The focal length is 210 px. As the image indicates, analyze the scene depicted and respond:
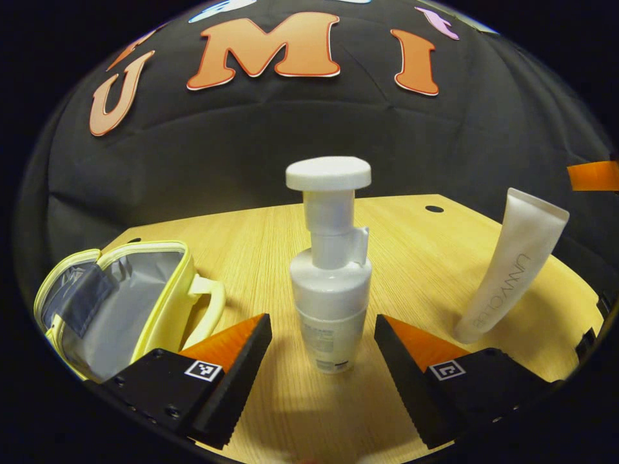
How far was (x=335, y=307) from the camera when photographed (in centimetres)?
9.8

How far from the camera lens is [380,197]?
597 millimetres

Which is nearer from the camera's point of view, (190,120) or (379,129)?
(190,120)

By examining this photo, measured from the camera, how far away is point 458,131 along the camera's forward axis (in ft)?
1.627

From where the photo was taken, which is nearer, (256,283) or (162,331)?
(162,331)

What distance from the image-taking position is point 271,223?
1.544 ft

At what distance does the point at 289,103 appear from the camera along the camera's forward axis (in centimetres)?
41.0

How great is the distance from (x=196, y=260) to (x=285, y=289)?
20.7cm

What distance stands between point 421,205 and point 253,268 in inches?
18.97

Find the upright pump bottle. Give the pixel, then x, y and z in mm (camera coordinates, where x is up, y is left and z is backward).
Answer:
(330, 284), at (-29, -10, -96)

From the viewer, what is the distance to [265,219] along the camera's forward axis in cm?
50.0

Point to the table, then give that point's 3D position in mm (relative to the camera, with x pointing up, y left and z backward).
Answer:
[413,257], at (-47, -169, -303)

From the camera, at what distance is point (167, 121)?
0.352m

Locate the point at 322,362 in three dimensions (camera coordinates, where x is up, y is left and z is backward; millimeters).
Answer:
(-117, -9, -133)

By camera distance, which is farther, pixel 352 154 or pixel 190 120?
pixel 352 154

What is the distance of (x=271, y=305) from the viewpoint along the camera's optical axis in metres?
0.239

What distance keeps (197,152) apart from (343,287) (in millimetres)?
520

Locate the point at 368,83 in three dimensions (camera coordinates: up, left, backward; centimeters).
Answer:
(44.8, -14.6, -39.2)

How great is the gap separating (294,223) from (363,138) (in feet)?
1.058
